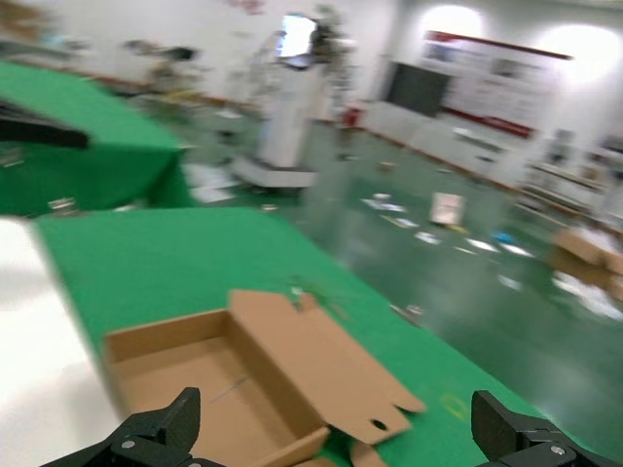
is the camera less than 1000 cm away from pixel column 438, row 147 yes
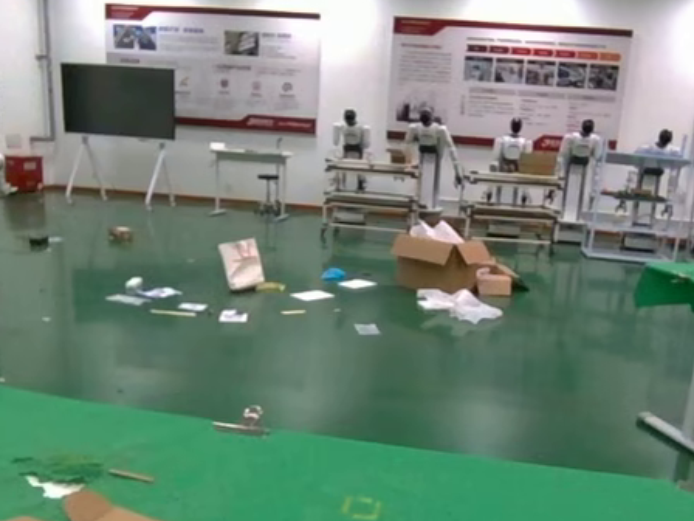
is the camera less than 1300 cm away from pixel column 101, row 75 yes
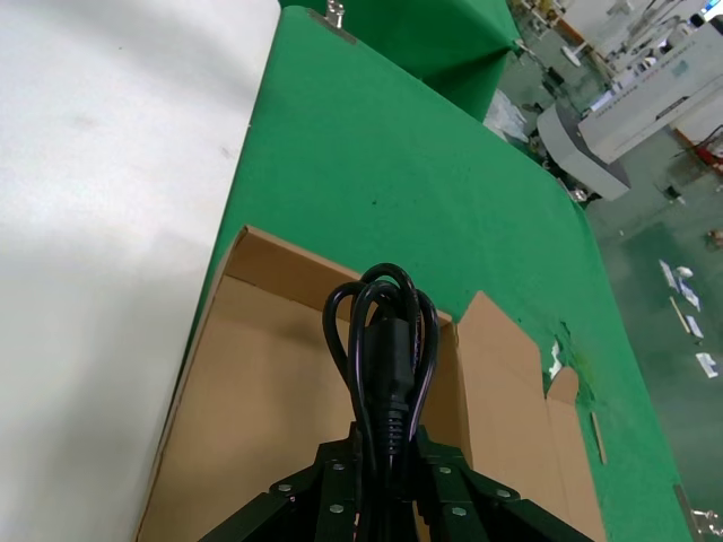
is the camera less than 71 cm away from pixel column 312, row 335 yes
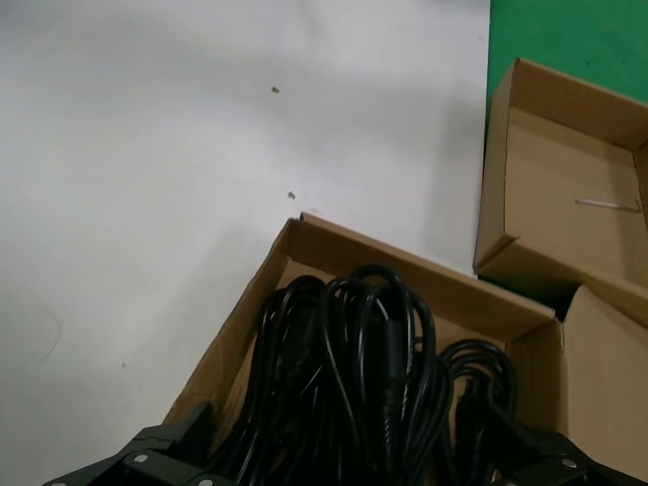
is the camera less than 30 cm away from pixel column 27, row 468 yes
